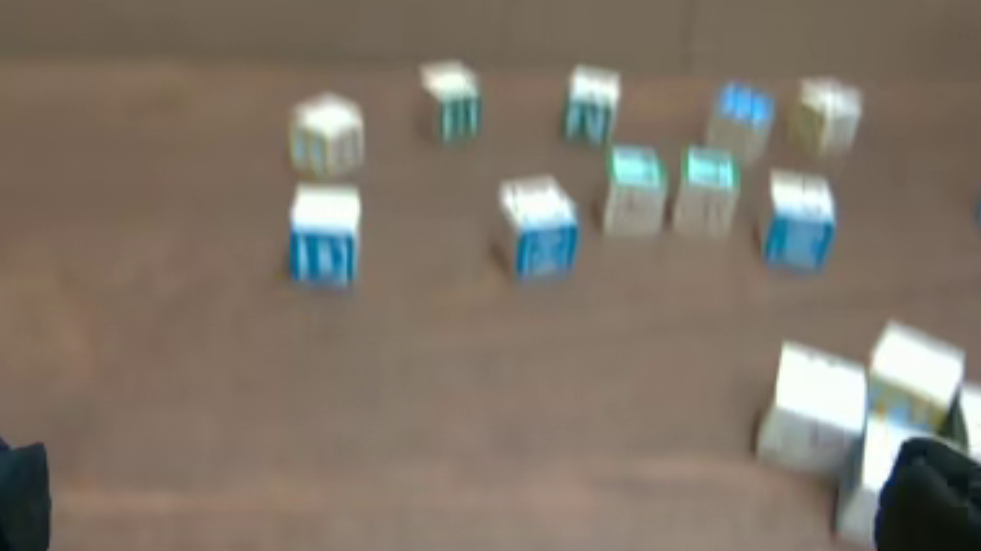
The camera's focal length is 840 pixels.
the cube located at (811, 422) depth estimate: 30.2 cm.
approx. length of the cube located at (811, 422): 4.5 cm.
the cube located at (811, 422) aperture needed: 3.0 cm.
